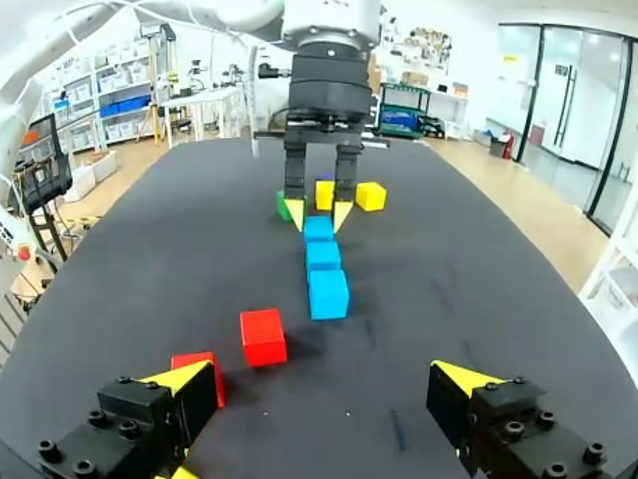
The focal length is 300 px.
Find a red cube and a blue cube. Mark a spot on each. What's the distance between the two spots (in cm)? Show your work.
Red cube: pixel (260, 327), depth ≈ 20.3 cm
Blue cube: pixel (328, 286), depth ≈ 24.2 cm
Difference across the image ≈ 5.5 cm
Depth difference = 24.2 - 20.3 = 3.9 cm
Total distance = √(difference across the image² + depth difference²) = √(5.5² + 3.9²) = 6.7 cm
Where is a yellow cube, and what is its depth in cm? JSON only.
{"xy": [372, 194], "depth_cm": 39.7}
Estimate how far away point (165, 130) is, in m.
3.173
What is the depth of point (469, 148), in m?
3.727
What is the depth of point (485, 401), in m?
0.064
